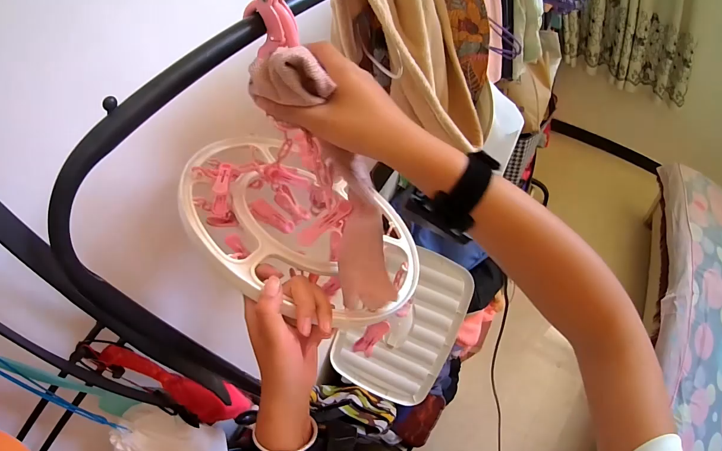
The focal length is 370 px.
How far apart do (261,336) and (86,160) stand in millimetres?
190

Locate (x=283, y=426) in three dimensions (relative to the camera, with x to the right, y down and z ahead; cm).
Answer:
(-6.5, 17.9, 28.7)

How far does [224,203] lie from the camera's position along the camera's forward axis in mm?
355

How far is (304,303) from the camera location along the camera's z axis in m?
0.287

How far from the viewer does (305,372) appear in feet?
0.977

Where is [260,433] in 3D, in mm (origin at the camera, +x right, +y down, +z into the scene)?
(-89, 193, 293)

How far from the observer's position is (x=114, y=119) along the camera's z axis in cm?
19.5

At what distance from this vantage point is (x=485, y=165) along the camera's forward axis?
0.254 meters

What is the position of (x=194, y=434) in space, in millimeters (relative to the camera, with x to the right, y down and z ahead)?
(-224, 291, 413)

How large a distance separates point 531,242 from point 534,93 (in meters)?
1.018

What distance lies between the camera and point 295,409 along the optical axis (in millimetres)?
293

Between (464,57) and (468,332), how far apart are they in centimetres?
90.2

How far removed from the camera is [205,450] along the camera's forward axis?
41.9 centimetres

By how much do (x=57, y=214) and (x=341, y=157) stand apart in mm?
237

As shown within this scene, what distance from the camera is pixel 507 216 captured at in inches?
9.49

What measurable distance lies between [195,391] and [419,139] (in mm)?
445

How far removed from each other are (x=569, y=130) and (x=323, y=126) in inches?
114.86

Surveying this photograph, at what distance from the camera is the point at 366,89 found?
270 millimetres
